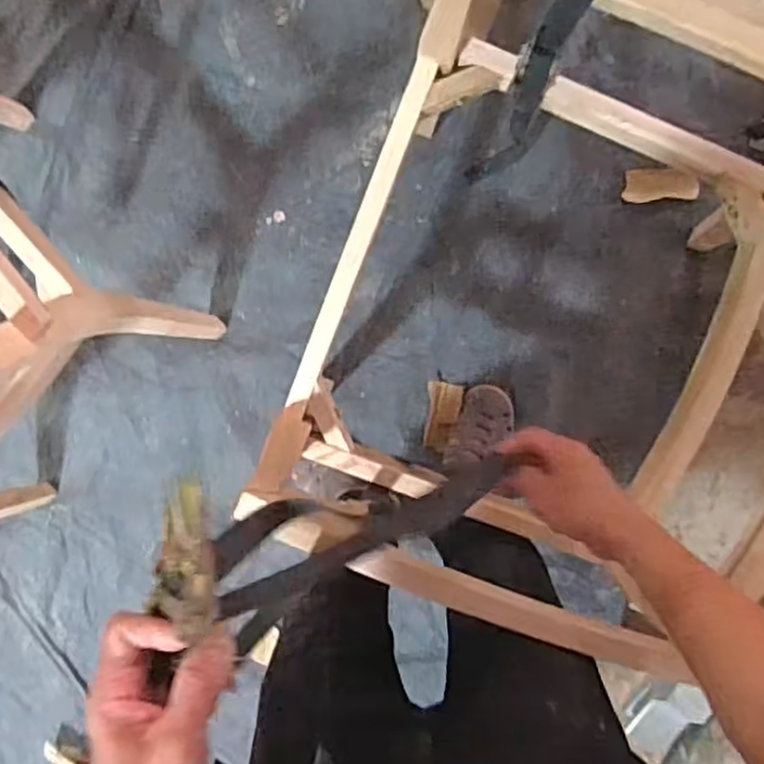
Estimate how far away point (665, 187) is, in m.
1.179
